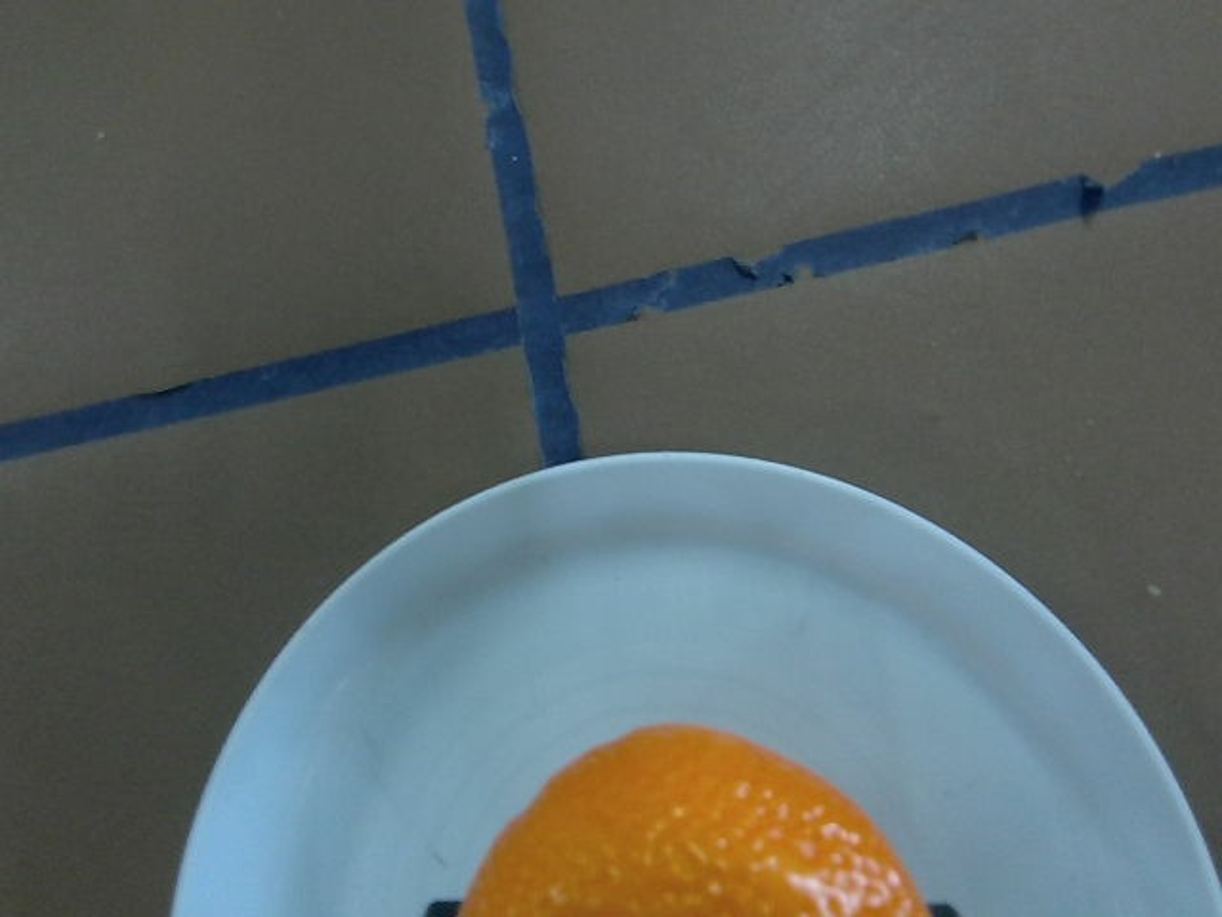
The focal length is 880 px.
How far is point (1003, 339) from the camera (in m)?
0.19
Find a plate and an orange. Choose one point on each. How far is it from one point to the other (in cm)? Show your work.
Plate: pixel (671, 595), depth ≈ 18.5 cm
Orange: pixel (695, 831), depth ≈ 12.4 cm
Difference across the image ≈ 2.4 cm
Depth difference = 18.5 − 12.4 = 6.1 cm
Total distance = √(difference across the image² + depth difference²) = √(2.4² + 6.1²) = 6.6 cm
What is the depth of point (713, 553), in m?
0.18
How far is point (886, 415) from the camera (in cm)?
19.1
